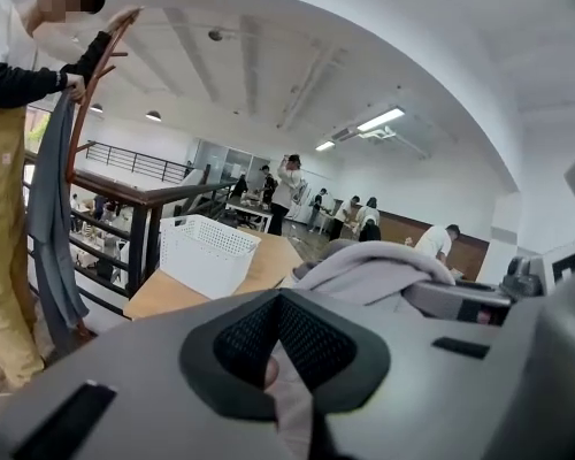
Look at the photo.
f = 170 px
Input: the white basket at (208,252) vs the spot at (415,190), which is further away
Output: The spot at (415,190)
Input: Judging by depth only, is the spot at (185,292) nearer to the viewer than the spot at (192,90)? Reply YES or NO.
Output: YES
Input: Of the spot at (232,198) and the spot at (140,185), which lies nearer to the camera?
Output: The spot at (232,198)
Input: Can you tell if the spot at (291,202) is more than 21 feet away from the camera? Reply YES or NO.
Output: NO
Input: Measure the straight-line distance from the white basket at (208,252) to the spot at (291,202).
Output: Around 7.6 feet
Input: Estimate how far from the lens the spot at (296,76) is.
Output: Around 9.1 feet
